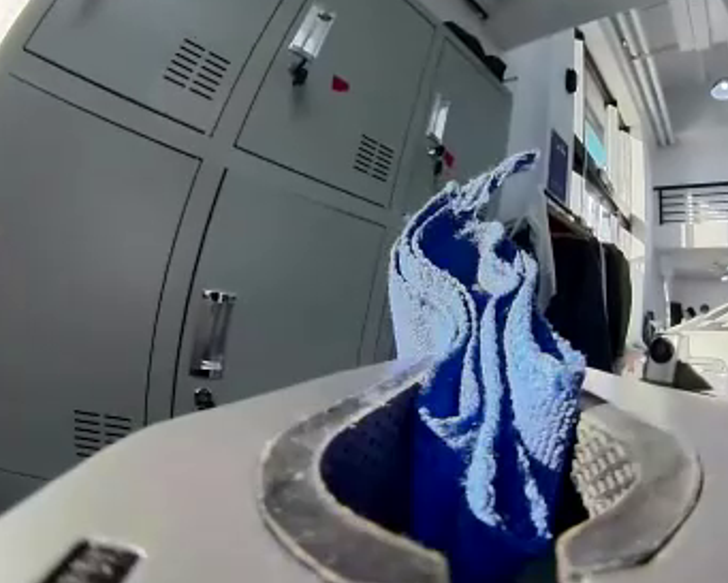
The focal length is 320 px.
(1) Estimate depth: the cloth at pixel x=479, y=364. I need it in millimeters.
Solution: About 93mm.
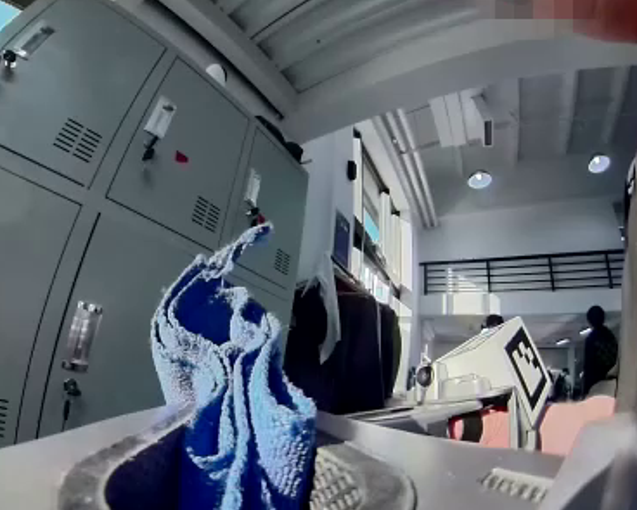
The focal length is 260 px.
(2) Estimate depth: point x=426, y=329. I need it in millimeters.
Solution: About 6521mm.
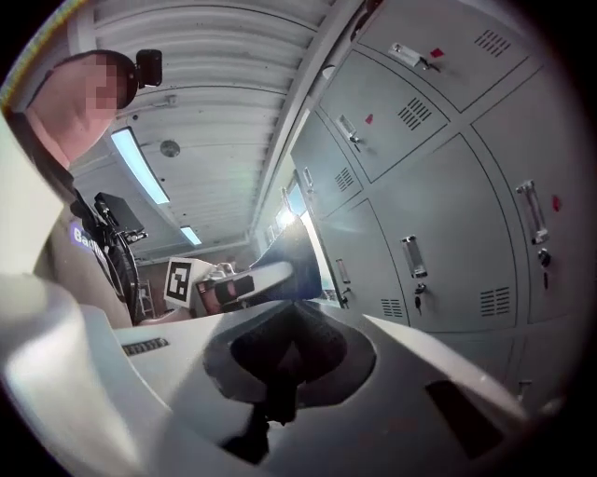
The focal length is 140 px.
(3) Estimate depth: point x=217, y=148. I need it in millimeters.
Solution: About 1501mm.
